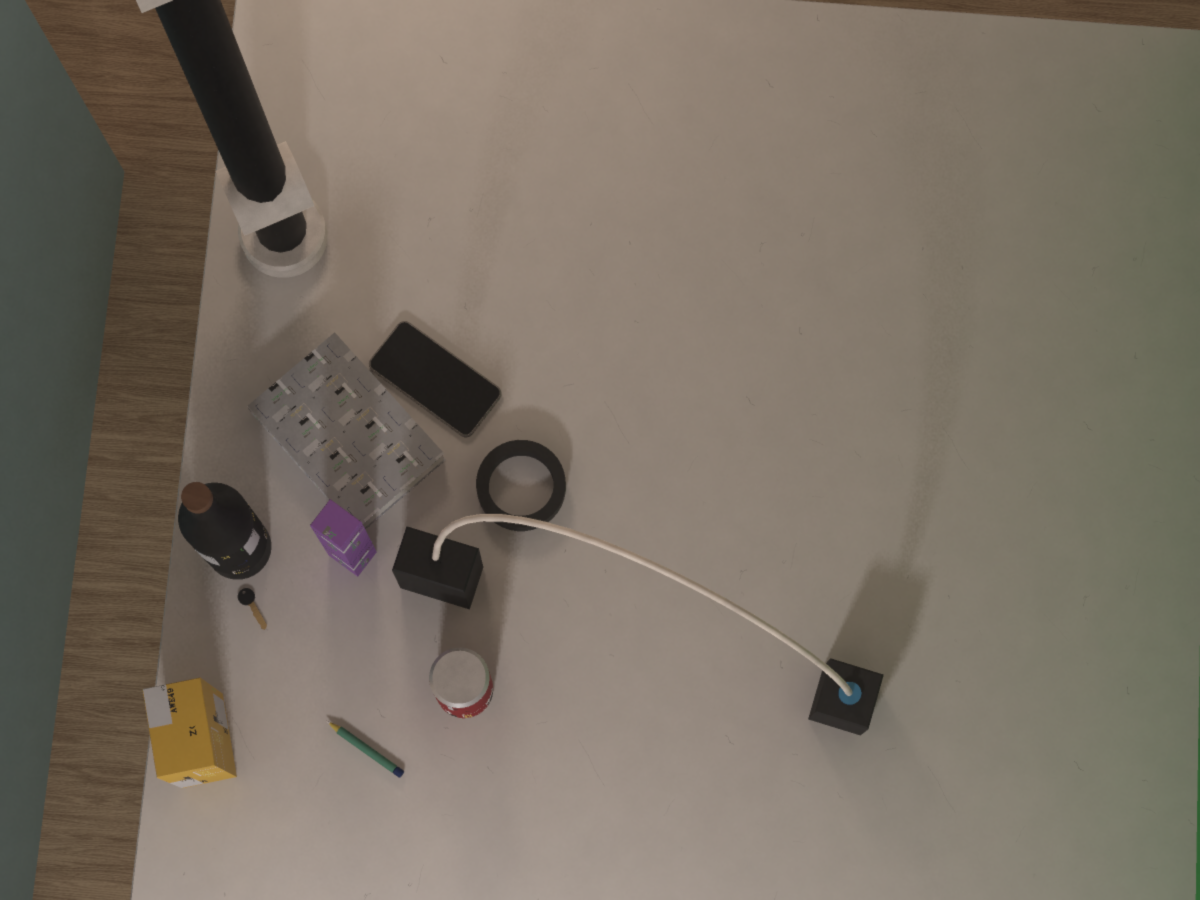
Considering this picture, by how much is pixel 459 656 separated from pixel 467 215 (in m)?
0.559

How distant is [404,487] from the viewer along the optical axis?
2583mm

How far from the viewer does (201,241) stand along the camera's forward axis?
359.0cm

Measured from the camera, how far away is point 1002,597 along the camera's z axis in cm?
259.7

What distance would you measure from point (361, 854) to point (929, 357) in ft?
2.875

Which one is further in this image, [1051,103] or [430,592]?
[1051,103]

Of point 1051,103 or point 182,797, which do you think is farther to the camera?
point 1051,103

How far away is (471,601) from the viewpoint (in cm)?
257.7

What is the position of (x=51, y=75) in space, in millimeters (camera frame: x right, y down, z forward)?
(-762, -520, 3122)

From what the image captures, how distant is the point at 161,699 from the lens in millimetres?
2403

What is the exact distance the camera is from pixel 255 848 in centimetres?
252.7

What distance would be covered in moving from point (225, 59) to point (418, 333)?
0.546m

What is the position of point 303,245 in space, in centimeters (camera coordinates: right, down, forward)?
(-34.9, -24.0, 264.4)

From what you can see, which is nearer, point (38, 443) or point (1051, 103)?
point (1051, 103)

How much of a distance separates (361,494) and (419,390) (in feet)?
0.480

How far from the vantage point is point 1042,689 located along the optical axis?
2575 mm

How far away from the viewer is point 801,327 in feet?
8.744
